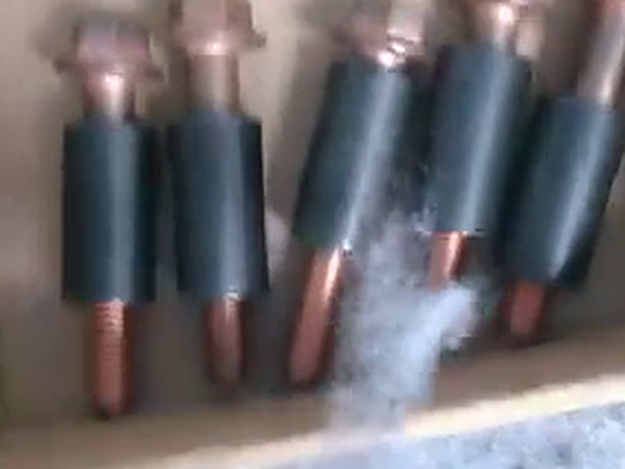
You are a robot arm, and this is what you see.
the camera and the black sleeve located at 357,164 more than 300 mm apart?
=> nope
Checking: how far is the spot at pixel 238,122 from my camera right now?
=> 189 mm
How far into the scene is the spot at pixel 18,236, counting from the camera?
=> 209 mm
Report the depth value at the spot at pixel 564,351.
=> 179 mm
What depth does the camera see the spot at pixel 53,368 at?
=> 209 mm
